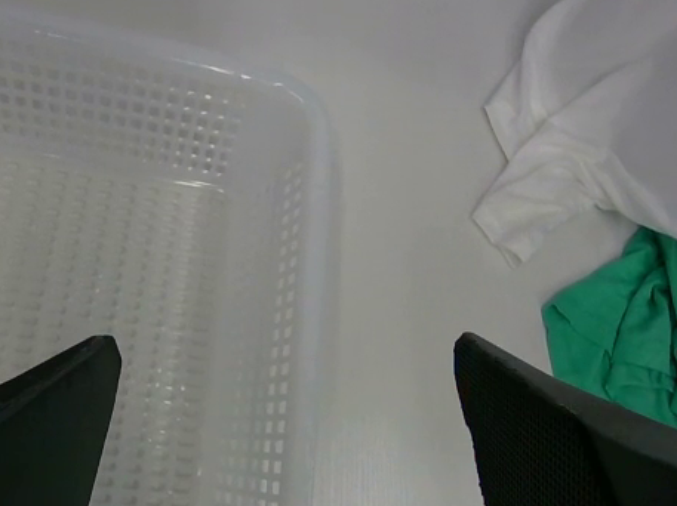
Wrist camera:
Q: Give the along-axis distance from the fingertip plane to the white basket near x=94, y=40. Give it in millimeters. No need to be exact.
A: 233
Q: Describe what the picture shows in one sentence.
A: Two dark gripper fingers hover over a pale surface holding an empty perforated basket on the left and crumpled white and green cloths on the right.
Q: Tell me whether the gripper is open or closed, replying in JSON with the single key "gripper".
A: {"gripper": "open"}
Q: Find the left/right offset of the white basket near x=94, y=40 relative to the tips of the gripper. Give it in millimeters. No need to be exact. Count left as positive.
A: 108
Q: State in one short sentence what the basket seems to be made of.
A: It seems to be made of translucent white plastic.
